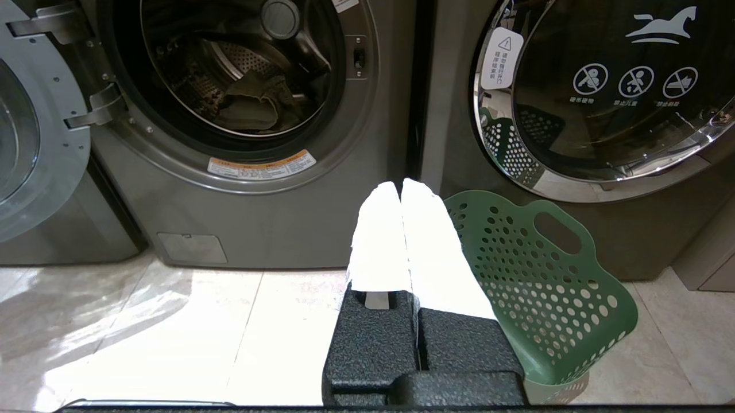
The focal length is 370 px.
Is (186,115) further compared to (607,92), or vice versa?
(186,115)

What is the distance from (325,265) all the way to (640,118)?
785 millimetres

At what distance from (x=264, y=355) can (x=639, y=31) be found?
0.96 m

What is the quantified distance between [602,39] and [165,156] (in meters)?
0.86

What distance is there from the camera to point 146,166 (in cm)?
80.6

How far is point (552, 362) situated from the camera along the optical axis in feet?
2.66

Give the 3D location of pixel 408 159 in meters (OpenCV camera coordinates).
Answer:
(0.100, -0.103, 0.842)

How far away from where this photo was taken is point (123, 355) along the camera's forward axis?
869mm

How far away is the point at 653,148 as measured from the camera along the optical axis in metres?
0.72

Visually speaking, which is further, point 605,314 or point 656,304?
point 656,304

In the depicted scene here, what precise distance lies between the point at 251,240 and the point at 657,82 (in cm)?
91.5

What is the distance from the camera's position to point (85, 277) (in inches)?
40.86

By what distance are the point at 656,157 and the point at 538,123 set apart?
263mm

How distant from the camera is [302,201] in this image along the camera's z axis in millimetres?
871

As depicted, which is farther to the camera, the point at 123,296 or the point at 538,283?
the point at 123,296

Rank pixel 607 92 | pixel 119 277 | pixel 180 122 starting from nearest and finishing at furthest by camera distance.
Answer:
pixel 607 92
pixel 180 122
pixel 119 277

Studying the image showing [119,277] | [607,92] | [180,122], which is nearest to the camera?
[607,92]

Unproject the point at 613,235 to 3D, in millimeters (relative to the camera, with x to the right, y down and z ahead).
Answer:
(603, 74, 880)

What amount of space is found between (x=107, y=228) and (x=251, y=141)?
47.8 centimetres

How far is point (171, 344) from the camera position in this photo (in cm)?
88.7

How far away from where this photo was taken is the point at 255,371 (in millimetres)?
837

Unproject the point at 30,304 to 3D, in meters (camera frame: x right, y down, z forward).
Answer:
(-0.878, 0.264, 0.975)

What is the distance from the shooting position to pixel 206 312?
0.95 meters
